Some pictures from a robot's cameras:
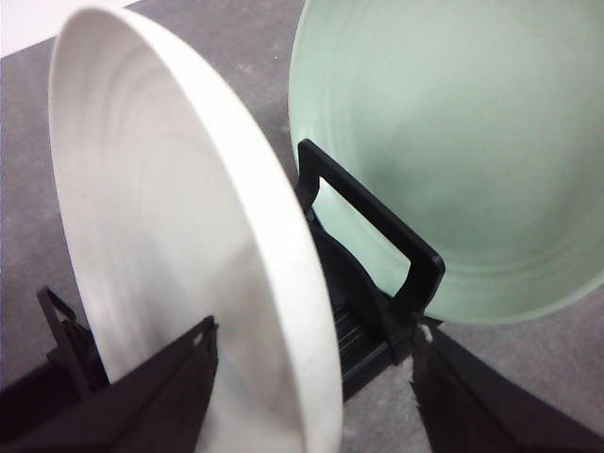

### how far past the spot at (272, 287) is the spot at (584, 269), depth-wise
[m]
0.093 m.

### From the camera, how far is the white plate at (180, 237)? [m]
0.180 m.

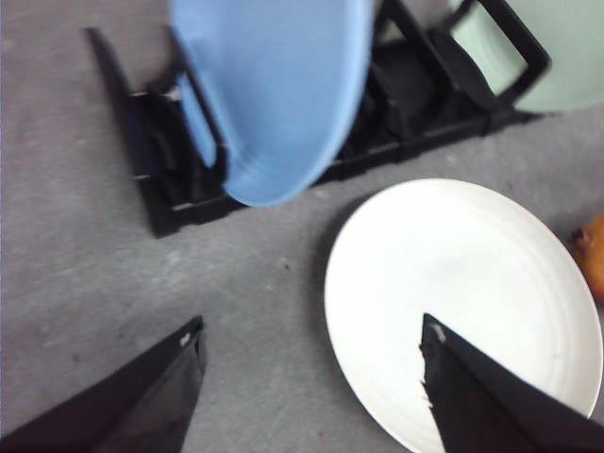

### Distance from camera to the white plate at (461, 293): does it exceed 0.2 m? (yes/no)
Yes.

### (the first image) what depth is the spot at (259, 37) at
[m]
0.443 m.

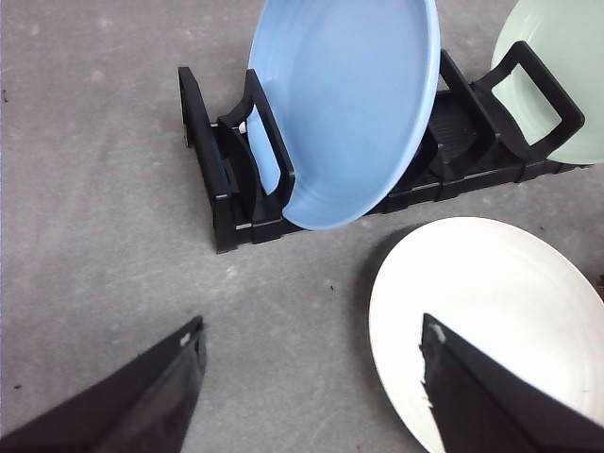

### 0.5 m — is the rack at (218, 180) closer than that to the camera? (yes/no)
Yes.

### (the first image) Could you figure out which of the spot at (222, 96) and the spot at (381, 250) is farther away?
The spot at (381, 250).

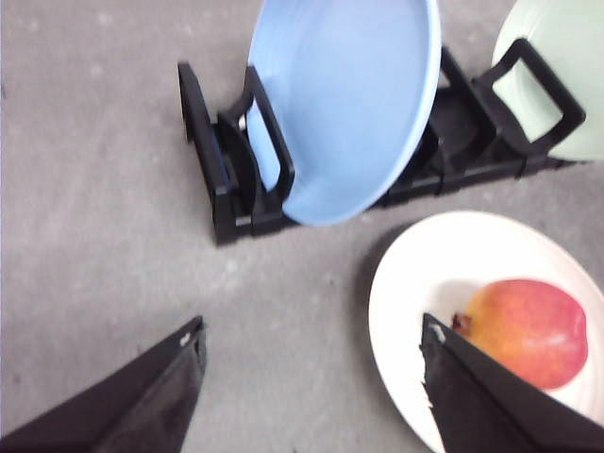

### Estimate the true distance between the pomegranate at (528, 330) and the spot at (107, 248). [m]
0.300 m.

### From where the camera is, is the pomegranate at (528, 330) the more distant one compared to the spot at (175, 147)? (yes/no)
No.

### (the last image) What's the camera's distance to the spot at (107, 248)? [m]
0.324 m.

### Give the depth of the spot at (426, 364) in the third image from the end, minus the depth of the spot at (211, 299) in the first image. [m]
-0.049 m.

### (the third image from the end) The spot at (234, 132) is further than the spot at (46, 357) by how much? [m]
0.058 m.

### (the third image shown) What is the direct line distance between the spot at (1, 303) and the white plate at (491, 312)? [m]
0.365 m.

